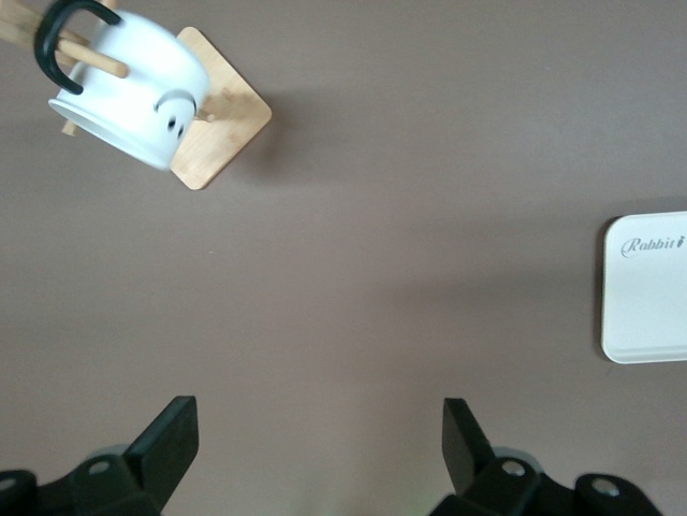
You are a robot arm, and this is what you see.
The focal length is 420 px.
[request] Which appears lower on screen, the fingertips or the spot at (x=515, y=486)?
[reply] the spot at (x=515, y=486)
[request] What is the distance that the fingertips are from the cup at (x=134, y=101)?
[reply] 26.4 centimetres
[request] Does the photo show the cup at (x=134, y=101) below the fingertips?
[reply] no
